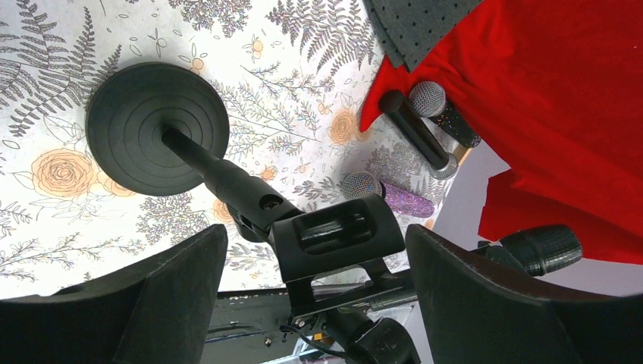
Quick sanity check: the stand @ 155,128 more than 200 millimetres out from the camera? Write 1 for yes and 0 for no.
1
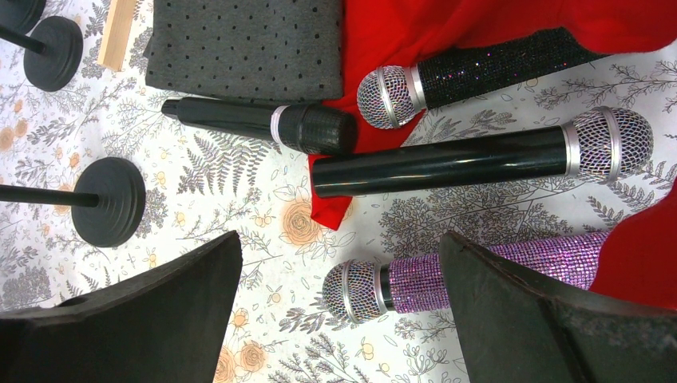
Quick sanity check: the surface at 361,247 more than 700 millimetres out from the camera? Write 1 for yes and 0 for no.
0
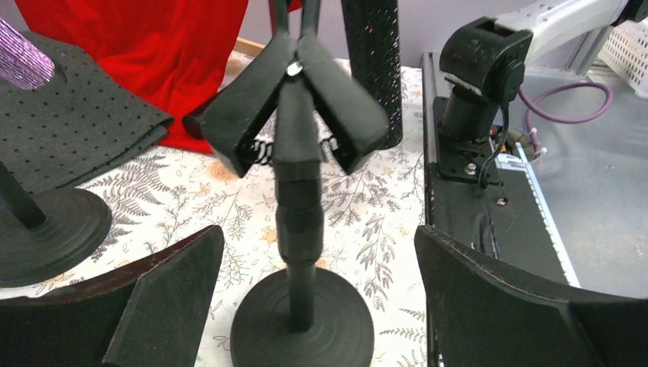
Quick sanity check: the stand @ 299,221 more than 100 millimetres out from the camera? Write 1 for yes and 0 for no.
1
